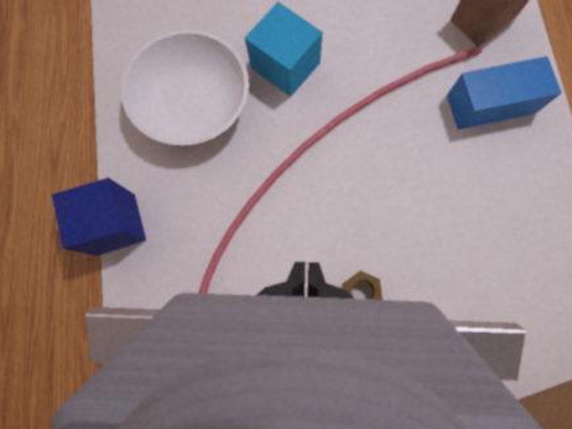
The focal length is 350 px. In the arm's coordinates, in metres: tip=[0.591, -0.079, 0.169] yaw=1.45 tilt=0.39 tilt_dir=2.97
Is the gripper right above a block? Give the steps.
Block: at (284, 48)
Where the gripper would land: (304, 287)
Error right in the image ≈ -0.021 m
Error up in the image ≈ 0.172 m
Image right, in the arm's axes = (cos(yaw), sin(yaw)) = (cos(1.45), sin(1.45)) = (0.121, 0.993)
Image up, in the arm's axes = (-sin(yaw), cos(yaw)) = (-0.993, 0.121)
Move = error right × image right + error up × image up = -0.021 × (0.121, 0.993) + 0.172 × (-0.993, 0.121) = (-0.173, 0.000) m
New position = tip + move = (0.591, -0.079) + (-0.173, 0.000) = (0.418, -0.079) m
Distance to move = √((-0.173)² + 0.000²) = 0.173 m
Lined up (within 0.02 m)? 0.173 ≥ 0.02, so no
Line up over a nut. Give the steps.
Nut: at (371, 284)
Where the gripper would land: (304, 287)
Error right in the image ≈ 0.049 m
Error up in the image ≈ 0.003 m
Image right, in the arm's axes = (cos(yaw), sin(yaw)) = (cos(1.45), sin(1.45)) = (0.121, 0.993)
Image up, in the arm's axes = (-sin(yaw), cos(yaw)) = (-0.993, 0.121)
Move = error right × image right + error up × image up = 0.049 × (0.121, 0.993) + 0.003 × (-0.993, 0.121) = (0.003, 0.049) m
New position = tip + move = (0.591, -0.079) + (0.003, 0.049) = (0.594, -0.030) m
Distance to move = √(0.003² + 0.049²) = 0.049 m
Lined up before moving (within 0.02 m)? 0.049 ≥ 0.02, so no
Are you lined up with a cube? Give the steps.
Cube: at (98, 218)
Where the gripper would land: (304, 287)
Error right in the image ≈ -0.138 m
Error up in the image ≈ 0.039 m
Image right, in the arm's axes = (cos(yaw), sin(yaw)) = (cos(1.45), sin(1.45)) = (0.121, 0.993)
Image up, in the arm's axes = (-sin(yaw), cos(yaw)) = (-0.993, 0.121)
Move = error right × image right + error up × image up = -0.138 × (0.121, 0.993) + 0.039 × (-0.993, 0.121) = (-0.055, -0.132) m
New position = tip + move = (0.591, -0.079) + (-0.055, -0.132) = (0.536, -0.211) m
Distance to move = √((-0.055)² + (-0.132)²) = 0.143 m
Lined up (within 0.02 m)? 0.143 ≥ 0.02, so no
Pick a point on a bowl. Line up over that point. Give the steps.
Bowl: at (185, 88)
Where the gripper would land: (304, 287)
Error right in the image ≈ -0.102 m
Error up in the image ≈ 0.158 m
Image right, in the arm's axes = (cos(yaw), sin(yaw)) = (cos(1.45), sin(1.45)) = (0.121, 0.993)
Image up, in the arm's axes = (-sin(yaw), cos(yaw)) = (-0.993, 0.121)
Move = error right × image right + error up × image up = -0.102 × (0.121, 0.993) + 0.158 × (-0.993, 0.121) = (-0.169, -0.082) m
New position = tip + move = (0.591, -0.079) + (-0.169, -0.082) = (0.422, -0.161) m
Distance to move = √((-0.169)² + (-0.082)²) = 0.188 m
Lined up before moving (within 0.02 m)? 0.188 ≥ 0.02, so no
